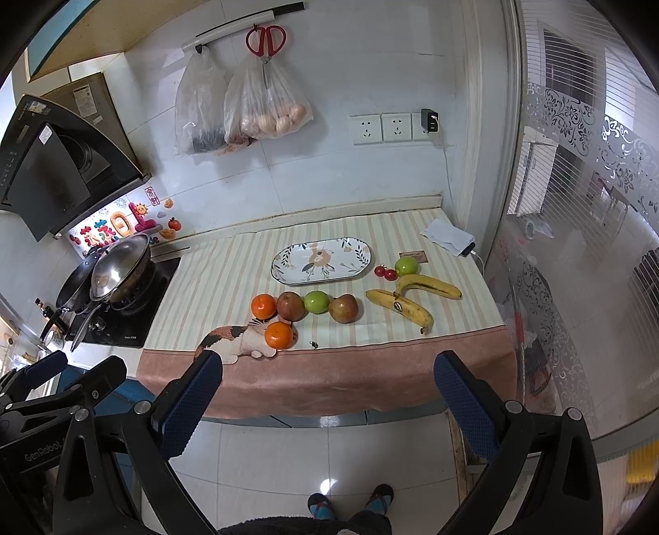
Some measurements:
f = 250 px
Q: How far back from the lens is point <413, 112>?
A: Around 585 millimetres.
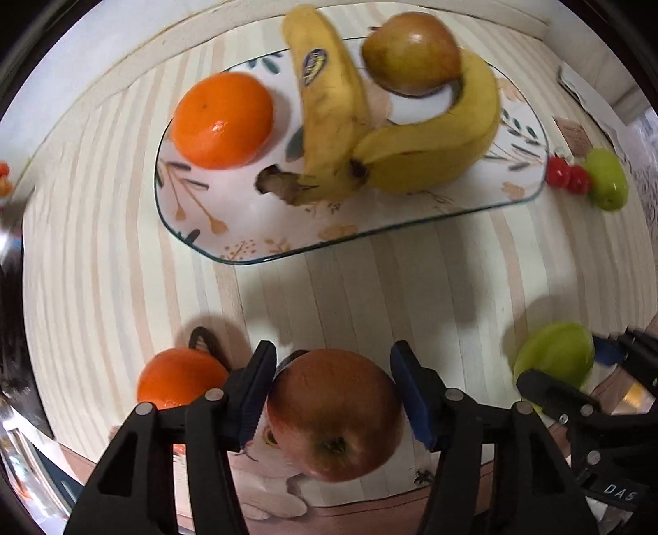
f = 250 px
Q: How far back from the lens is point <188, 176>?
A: Around 136 millimetres.
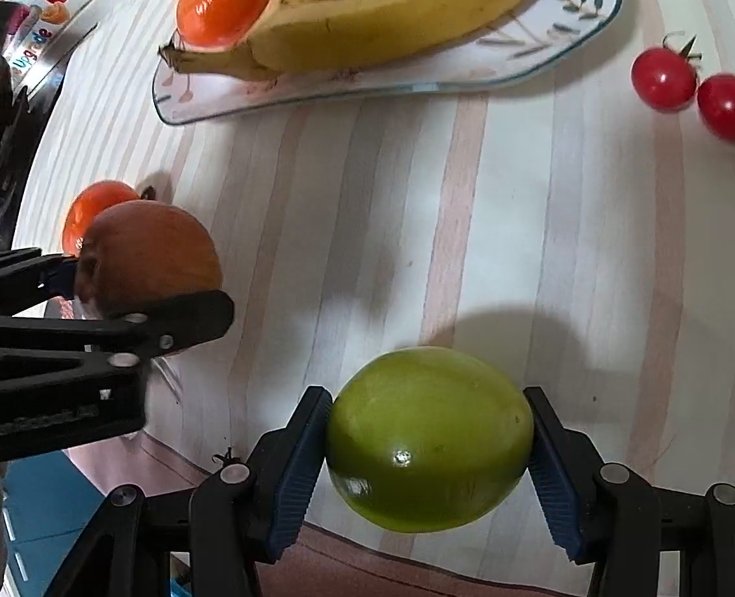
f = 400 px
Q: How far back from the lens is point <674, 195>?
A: Around 112 millimetres.
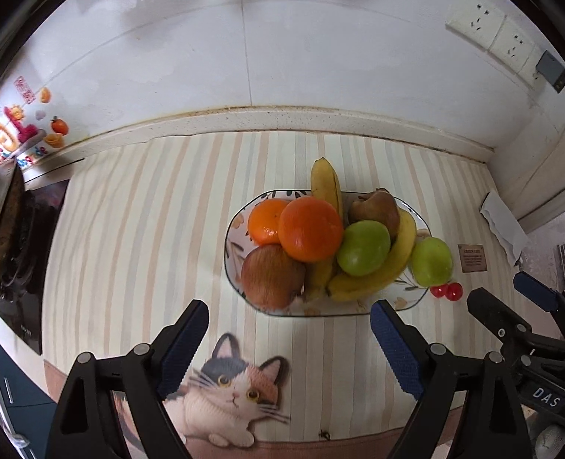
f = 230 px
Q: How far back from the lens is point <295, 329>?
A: Around 255 millimetres.
